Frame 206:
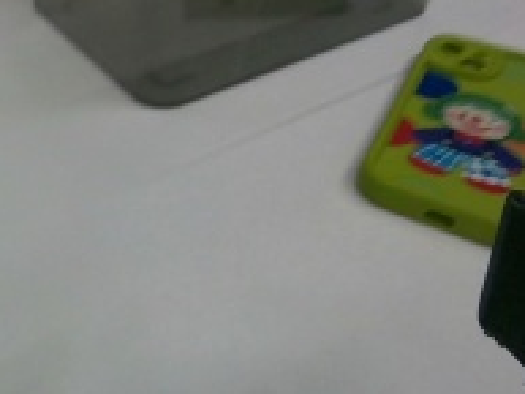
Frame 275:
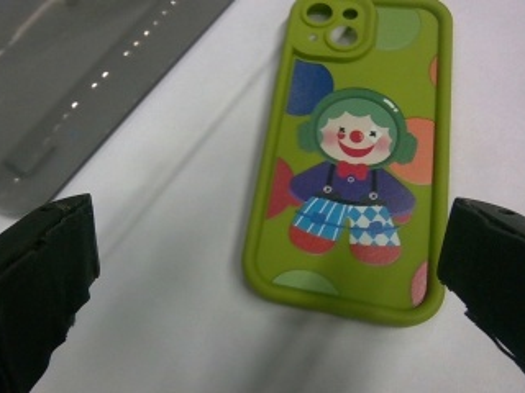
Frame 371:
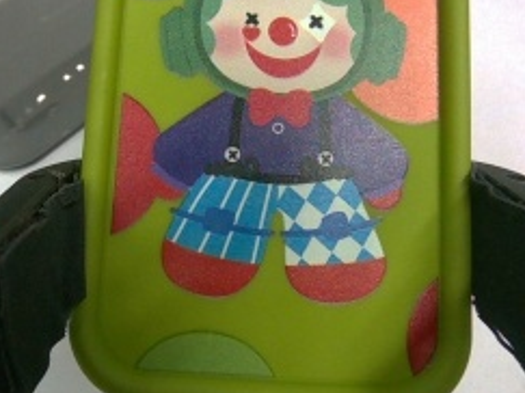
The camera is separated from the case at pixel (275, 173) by 8.8 cm.
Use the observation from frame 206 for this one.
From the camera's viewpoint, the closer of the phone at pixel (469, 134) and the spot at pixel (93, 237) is the spot at pixel (93, 237).
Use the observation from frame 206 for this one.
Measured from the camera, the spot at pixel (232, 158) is 28.2 cm away.
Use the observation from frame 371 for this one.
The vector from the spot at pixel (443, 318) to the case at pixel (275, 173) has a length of 3.9 cm.
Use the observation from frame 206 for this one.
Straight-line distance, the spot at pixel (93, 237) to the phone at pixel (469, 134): 18.1 cm.
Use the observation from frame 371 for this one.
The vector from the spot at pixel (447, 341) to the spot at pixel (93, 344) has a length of 6.3 cm.
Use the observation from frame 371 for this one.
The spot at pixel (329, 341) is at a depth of 8.6 cm.
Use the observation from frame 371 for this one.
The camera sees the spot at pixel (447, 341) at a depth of 8.6 cm.
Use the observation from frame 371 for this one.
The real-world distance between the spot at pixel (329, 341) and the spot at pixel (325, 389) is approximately 0.8 cm.
